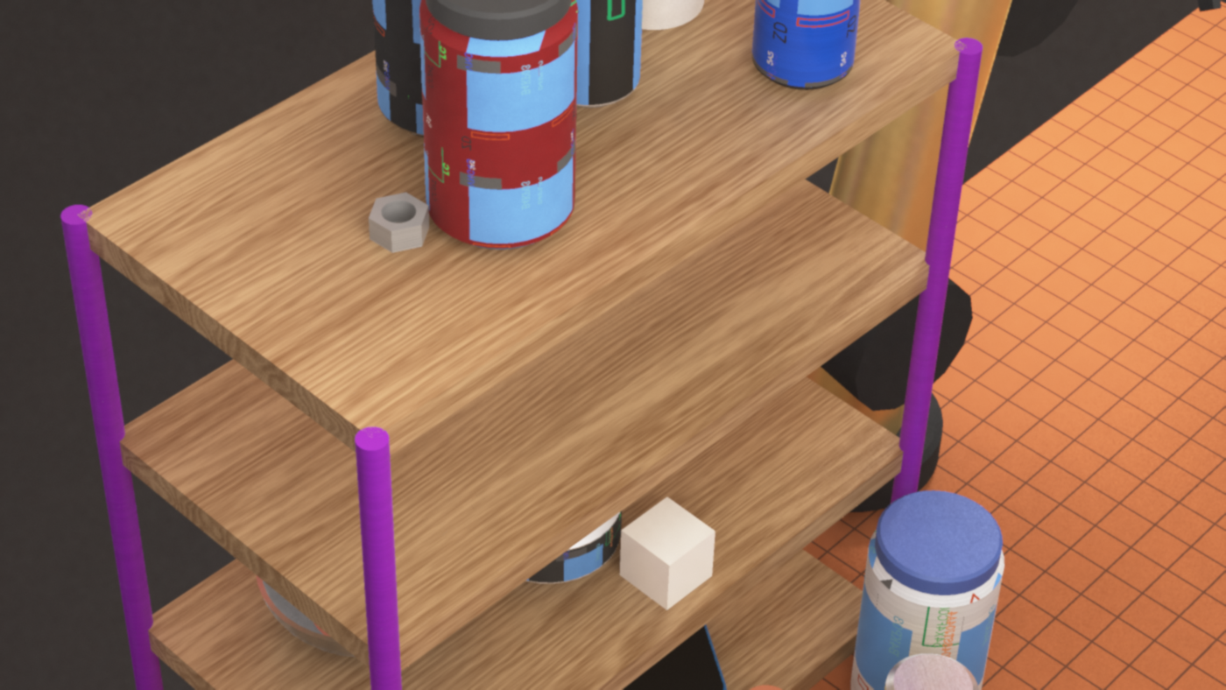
How much further from the lens than the nut near (403, 214) is the cube near (666, 552) in m? Tell me briefly.
Around 0.20 metres deeper.
Find the depth of the jar near (928, 586). Answer in m. Tell me briefly.
1.50 metres, roughly.
Find the depth of the spot at pixel (175, 453). Answer in m. Tell me briefly.
1.33 metres from the camera.
Could you estimate how far the spot at pixel (866, 307) is from the camera in m? Tell me briefly.
It's about 1.42 metres away.
Say which is more distant from the camera: the spot at pixel (705, 360) or the spot at pixel (723, 619). Tell me briefly.
It would be the spot at pixel (723, 619).
Tell me the distance from the camera to the spot at pixel (743, 534). Answer in m. Tell me briefly.
Depth: 1.50 metres.
how far away is the spot at pixel (924, 610) from the camera in this shot
Answer in m. Tell me briefly.
Depth: 1.51 metres.
How far away from the viewer does the spot at pixel (601, 475) sit in m? Tell me briefly.
I'd say 1.33 metres.
